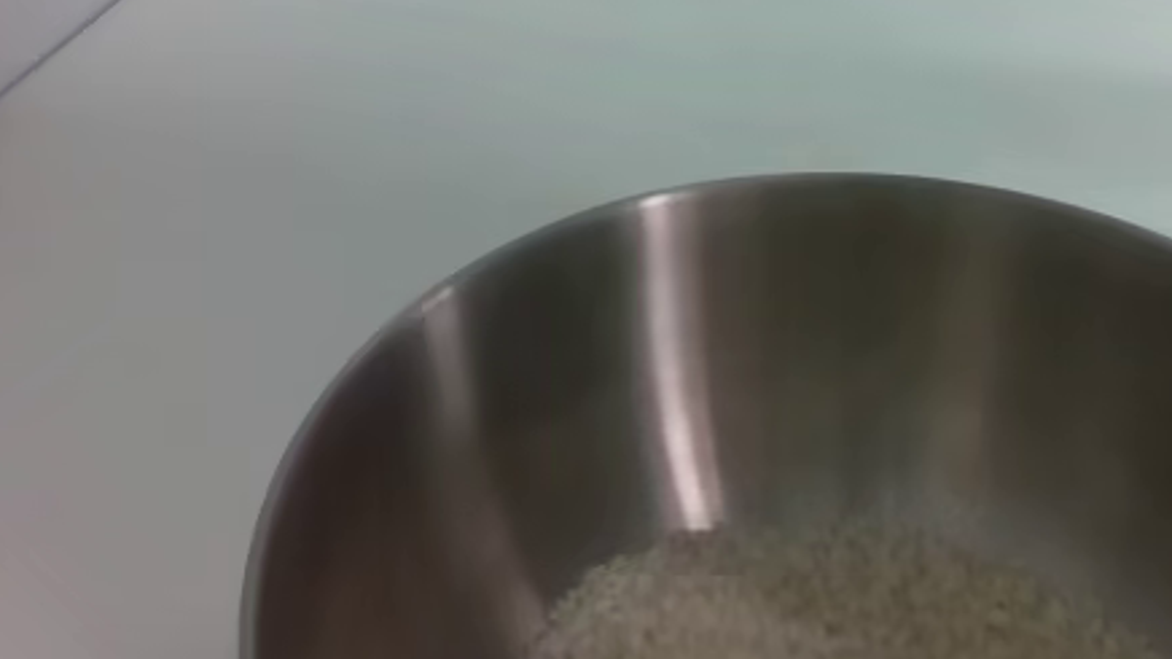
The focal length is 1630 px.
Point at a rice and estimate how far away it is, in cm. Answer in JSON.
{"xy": [861, 638], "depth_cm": 36.4}
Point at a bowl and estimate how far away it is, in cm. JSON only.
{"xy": [772, 351], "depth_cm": 38.5}
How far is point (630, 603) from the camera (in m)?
0.369
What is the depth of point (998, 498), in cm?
38.1
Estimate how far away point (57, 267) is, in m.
0.492
